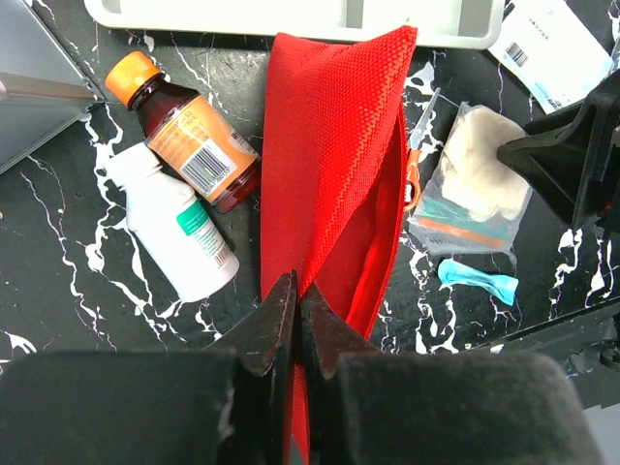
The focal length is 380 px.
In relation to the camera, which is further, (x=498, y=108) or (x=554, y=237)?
(x=554, y=237)

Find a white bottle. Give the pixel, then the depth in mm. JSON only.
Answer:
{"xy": [179, 228], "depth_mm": 224}

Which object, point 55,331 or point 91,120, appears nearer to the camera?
point 91,120

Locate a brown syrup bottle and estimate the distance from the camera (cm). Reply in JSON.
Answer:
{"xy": [189, 145], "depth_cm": 21.1}

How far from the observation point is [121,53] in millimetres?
228

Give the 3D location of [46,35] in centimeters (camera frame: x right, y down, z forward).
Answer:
(-14.3, -11.1, 20.9)

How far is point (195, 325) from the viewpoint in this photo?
0.29 m

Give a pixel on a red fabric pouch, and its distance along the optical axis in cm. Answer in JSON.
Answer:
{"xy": [334, 165], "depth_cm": 11.4}

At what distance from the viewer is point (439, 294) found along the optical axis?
1.054 feet

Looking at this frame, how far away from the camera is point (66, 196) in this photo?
248mm

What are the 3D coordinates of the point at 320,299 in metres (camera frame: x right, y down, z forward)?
(0.005, 0.019, 0.114)

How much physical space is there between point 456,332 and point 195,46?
0.31 metres

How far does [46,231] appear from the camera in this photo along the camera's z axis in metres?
0.25

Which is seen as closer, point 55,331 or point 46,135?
point 46,135

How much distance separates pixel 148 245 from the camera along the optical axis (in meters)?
0.23

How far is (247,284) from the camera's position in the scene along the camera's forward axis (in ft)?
0.95

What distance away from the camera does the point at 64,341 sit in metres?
0.28

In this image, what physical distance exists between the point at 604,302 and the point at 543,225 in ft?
0.39

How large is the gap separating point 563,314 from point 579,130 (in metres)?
0.23

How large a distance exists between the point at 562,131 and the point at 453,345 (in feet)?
0.66
